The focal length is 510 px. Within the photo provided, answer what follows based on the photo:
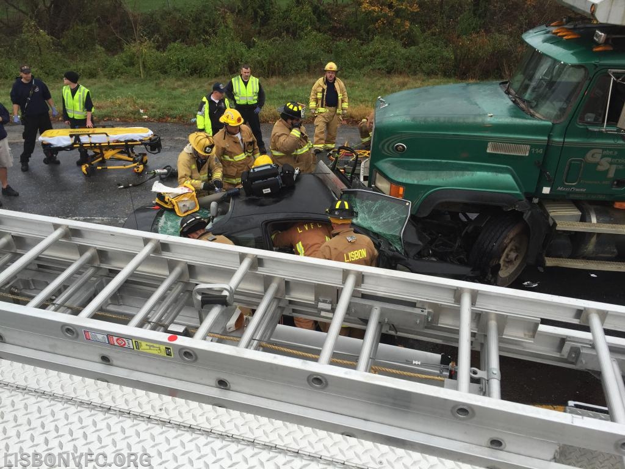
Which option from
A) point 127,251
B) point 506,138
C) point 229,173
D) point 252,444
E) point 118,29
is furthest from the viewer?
point 118,29

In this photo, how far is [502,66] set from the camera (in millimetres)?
14906

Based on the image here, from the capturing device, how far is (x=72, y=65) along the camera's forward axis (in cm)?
1894

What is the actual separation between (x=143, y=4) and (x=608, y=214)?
24.5m

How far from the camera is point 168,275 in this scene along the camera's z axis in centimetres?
330

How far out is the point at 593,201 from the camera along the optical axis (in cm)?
515

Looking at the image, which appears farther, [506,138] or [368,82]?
[368,82]

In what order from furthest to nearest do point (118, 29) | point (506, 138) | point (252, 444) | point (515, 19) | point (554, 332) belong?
1. point (118, 29)
2. point (515, 19)
3. point (506, 138)
4. point (554, 332)
5. point (252, 444)

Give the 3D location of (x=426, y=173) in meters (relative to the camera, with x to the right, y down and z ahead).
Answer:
(1.13, -0.61, 5.04)

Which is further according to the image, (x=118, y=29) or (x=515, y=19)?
(x=118, y=29)

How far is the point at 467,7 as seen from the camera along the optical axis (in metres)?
19.8

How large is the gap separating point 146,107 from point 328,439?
1207 centimetres

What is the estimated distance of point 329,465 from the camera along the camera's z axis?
7.47 feet

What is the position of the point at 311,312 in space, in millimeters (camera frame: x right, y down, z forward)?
(-6, 510, 3311)

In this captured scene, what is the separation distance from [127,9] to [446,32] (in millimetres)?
14065

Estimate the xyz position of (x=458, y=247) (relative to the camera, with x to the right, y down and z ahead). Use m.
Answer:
(1.49, 0.13, 5.21)

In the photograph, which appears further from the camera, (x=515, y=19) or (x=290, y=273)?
(x=515, y=19)

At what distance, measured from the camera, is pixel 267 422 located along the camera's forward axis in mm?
2438

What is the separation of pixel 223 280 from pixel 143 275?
596 millimetres

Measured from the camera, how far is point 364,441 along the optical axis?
2334mm

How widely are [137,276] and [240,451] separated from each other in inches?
63.3

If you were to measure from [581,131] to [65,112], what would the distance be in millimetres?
8402

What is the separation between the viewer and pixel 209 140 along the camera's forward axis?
19.7 feet
